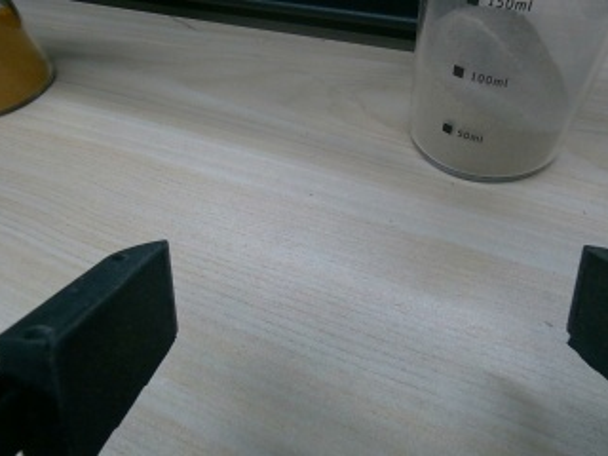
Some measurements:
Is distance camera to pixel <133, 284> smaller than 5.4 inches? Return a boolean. true
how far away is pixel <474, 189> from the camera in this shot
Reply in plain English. The depth of pixel <474, 189> is 5.7 inches.
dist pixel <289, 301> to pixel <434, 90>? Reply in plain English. Taking depth into account, pixel <289, 301> and pixel <434, 90> are 3.3 inches apart.
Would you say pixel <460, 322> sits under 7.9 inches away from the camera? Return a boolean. true
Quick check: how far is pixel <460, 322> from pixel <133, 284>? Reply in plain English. Taking depth into account, pixel <460, 322> and pixel <133, 284> are 3.5 inches apart.
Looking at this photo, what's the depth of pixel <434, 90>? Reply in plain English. From the viewpoint of this photo, pixel <434, 90> is 5.3 inches away.
